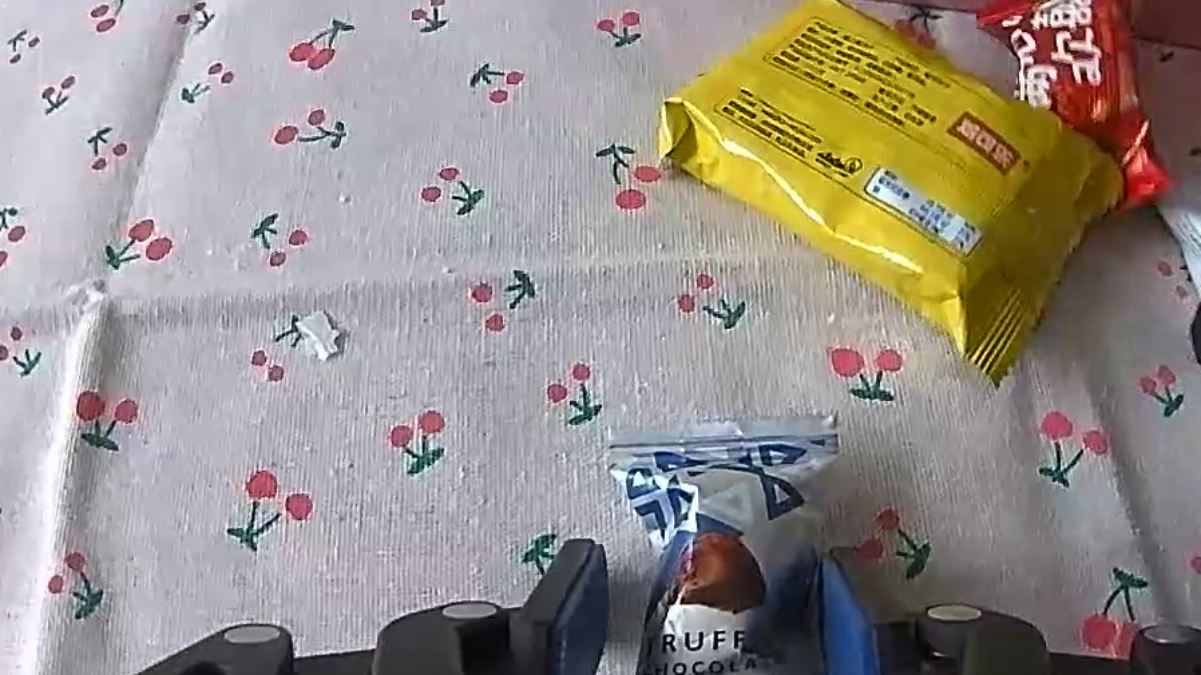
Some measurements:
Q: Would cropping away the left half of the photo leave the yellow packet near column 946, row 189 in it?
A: yes
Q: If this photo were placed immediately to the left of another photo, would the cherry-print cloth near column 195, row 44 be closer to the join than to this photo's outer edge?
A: no
